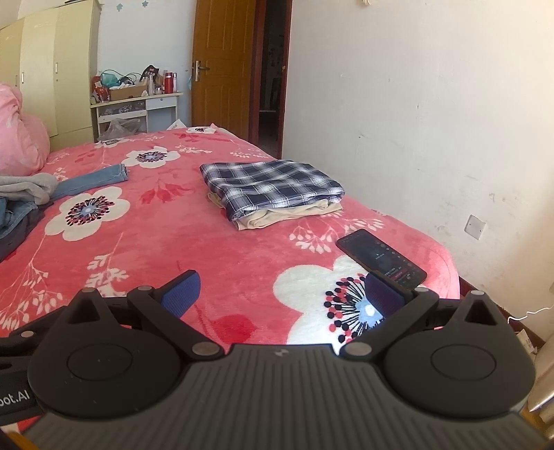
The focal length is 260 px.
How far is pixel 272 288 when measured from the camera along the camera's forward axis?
0.34 meters

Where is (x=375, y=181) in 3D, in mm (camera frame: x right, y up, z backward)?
(529, 189, -1402)

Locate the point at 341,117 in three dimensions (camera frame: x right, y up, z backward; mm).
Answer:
(371, 609, -1509)

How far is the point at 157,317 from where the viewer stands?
0.222 ft

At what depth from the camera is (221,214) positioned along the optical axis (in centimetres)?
52.3

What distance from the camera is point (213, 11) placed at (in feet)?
5.74

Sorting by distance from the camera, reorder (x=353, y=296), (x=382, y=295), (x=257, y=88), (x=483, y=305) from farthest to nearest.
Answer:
(x=257, y=88), (x=353, y=296), (x=382, y=295), (x=483, y=305)

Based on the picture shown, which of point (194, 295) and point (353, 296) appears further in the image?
point (353, 296)

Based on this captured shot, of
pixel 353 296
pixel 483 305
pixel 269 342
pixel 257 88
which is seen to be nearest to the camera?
pixel 483 305

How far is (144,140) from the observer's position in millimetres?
1054

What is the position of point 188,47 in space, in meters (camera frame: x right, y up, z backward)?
(-0.909, 1.628, -2.021)

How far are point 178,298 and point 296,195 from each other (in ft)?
1.26

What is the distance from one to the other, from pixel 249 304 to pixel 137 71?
2.52 metres

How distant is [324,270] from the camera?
37.4 centimetres

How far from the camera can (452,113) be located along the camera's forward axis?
89.4cm

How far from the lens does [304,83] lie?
1.73 metres

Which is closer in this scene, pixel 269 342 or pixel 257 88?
pixel 269 342

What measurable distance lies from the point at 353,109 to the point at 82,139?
6.890 feet

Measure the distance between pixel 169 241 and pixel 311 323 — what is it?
281 mm

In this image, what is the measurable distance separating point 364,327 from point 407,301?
238 millimetres

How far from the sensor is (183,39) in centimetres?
195.2

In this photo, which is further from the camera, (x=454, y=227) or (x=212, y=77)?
(x=212, y=77)

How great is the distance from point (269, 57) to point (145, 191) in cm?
260.8
